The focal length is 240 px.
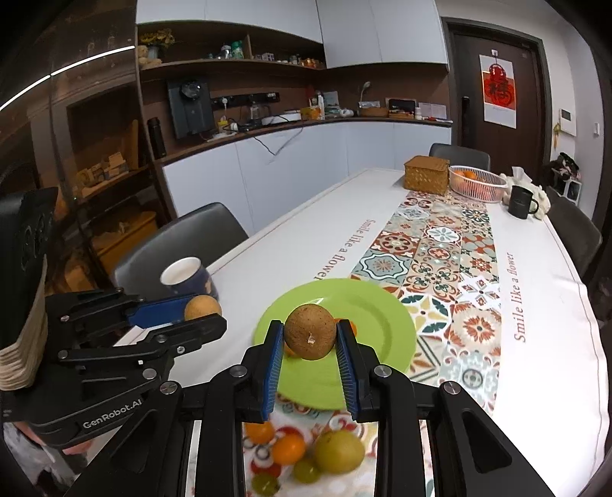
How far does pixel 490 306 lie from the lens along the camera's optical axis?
1.009 feet

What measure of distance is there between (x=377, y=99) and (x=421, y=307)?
207.9 cm

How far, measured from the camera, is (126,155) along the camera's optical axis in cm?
73.7

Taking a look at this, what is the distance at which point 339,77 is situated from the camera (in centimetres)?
170.1

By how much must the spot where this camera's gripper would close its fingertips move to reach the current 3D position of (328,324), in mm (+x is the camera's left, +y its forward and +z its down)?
(-8, -25, -9)

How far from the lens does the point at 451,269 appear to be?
39.8 cm

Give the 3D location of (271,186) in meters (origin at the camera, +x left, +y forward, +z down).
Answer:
(0.214, 1.265, -0.432)

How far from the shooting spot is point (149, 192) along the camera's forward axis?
1205 millimetres

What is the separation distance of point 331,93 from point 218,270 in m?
2.19

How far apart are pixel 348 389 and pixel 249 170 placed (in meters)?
1.20

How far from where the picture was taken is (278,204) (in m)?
1.34

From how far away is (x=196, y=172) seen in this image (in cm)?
88.2

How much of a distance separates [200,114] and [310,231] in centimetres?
113.8

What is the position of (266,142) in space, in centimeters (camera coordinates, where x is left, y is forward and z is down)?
(23.2, 113.5, -65.2)

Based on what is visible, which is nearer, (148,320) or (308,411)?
(148,320)

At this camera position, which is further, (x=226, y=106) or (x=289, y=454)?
(x=226, y=106)

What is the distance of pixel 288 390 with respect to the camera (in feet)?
0.79

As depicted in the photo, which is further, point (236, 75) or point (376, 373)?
point (236, 75)

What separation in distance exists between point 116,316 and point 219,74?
169.0 cm

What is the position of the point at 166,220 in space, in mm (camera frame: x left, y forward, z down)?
(687, 976, -205)

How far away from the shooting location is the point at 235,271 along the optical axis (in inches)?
18.91

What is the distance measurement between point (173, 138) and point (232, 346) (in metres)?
1.31

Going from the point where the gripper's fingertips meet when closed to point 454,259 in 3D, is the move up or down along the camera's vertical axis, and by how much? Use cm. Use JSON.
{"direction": "up", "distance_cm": 4.4}

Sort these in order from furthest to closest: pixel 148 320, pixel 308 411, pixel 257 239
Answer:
pixel 257 239
pixel 308 411
pixel 148 320

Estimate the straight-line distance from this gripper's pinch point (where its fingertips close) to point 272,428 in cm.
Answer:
16.1

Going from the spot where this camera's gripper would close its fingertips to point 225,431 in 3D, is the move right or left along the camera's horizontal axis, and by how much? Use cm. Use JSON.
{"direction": "left", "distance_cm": 2.3}

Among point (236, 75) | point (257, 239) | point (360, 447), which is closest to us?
point (360, 447)
